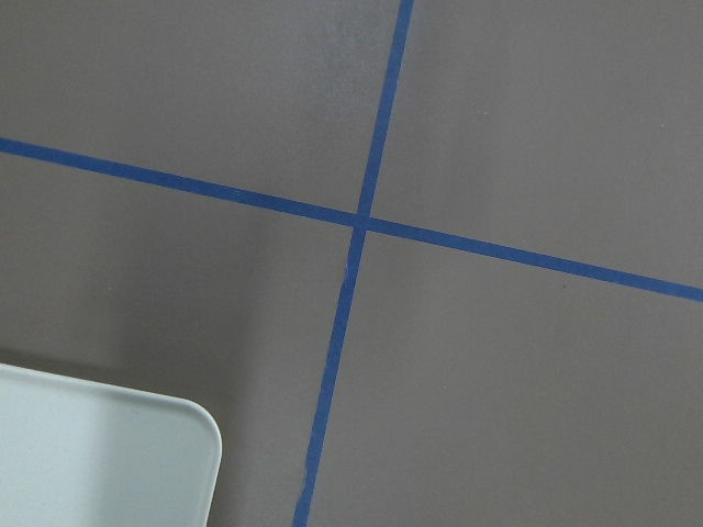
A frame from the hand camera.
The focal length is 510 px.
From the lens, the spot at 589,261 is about forty centimetres away.
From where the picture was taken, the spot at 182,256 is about thirty-seven centimetres away.
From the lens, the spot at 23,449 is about thirty-five centimetres away.
